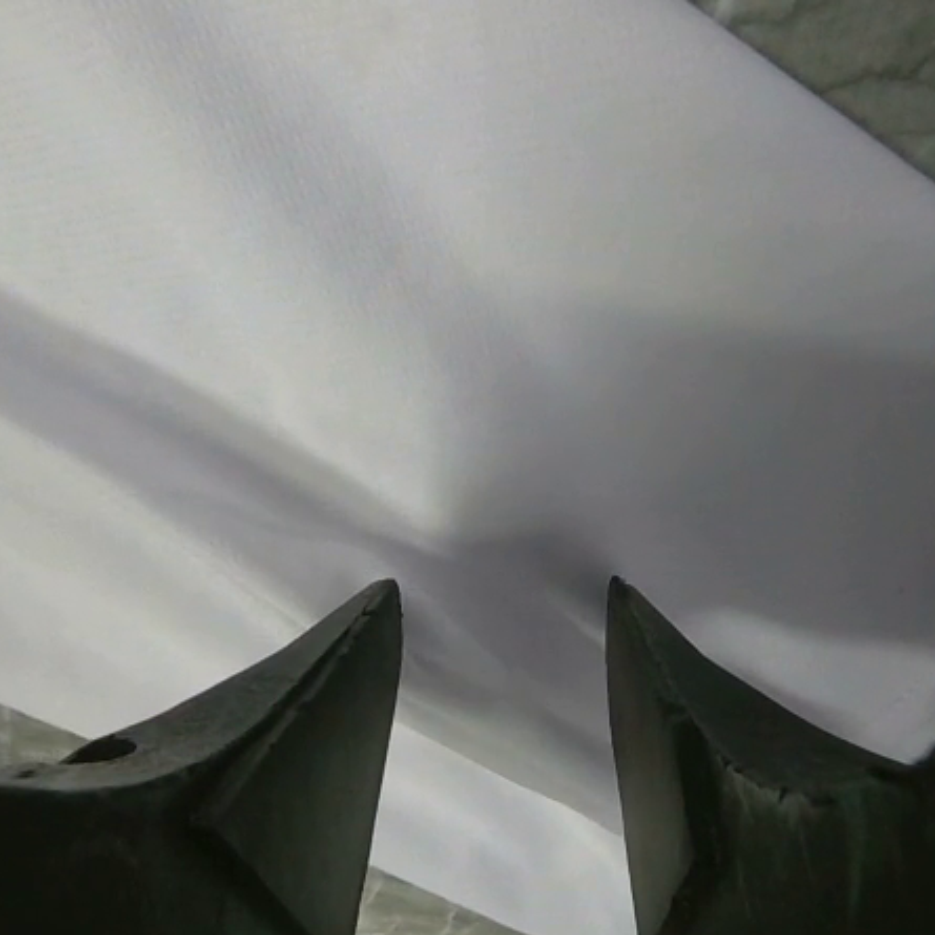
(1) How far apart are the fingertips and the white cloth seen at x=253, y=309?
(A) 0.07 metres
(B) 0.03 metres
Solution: (A) 0.07 metres
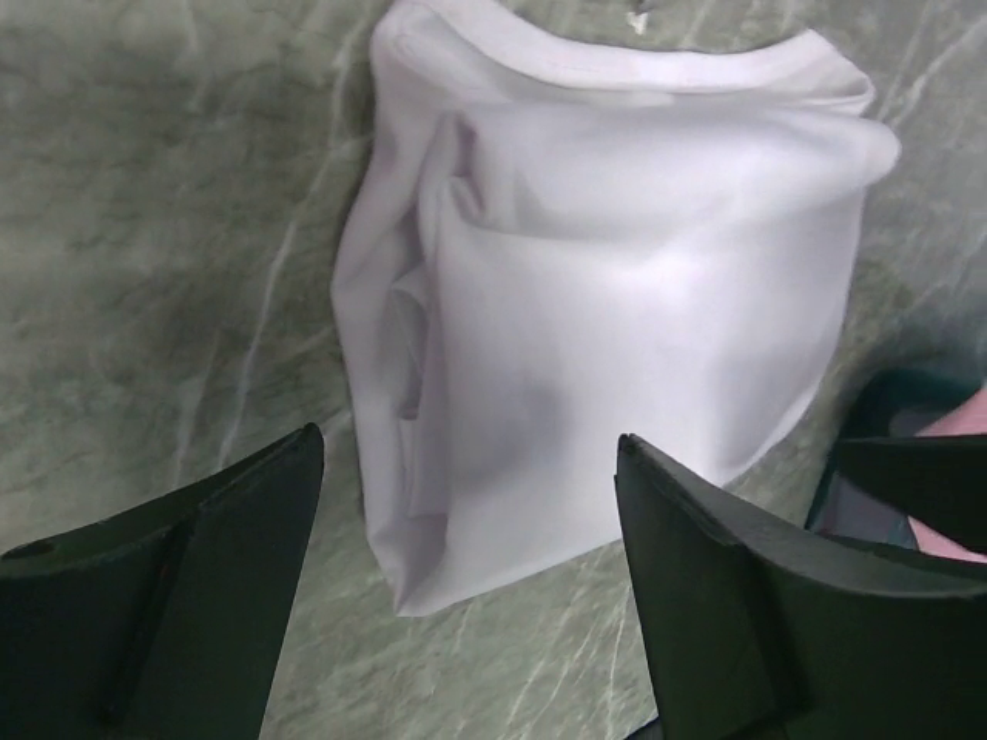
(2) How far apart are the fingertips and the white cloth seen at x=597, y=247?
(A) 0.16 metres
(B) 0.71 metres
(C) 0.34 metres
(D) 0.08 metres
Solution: (D) 0.08 metres
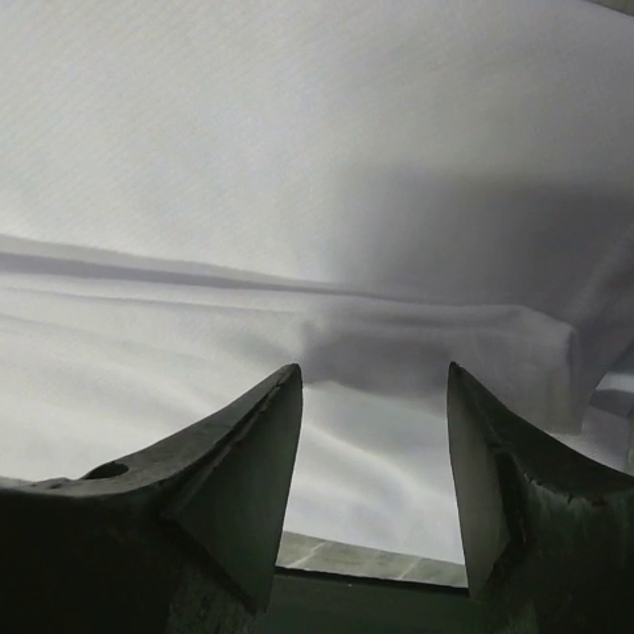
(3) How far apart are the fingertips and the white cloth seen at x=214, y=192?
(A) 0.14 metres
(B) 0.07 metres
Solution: (B) 0.07 metres
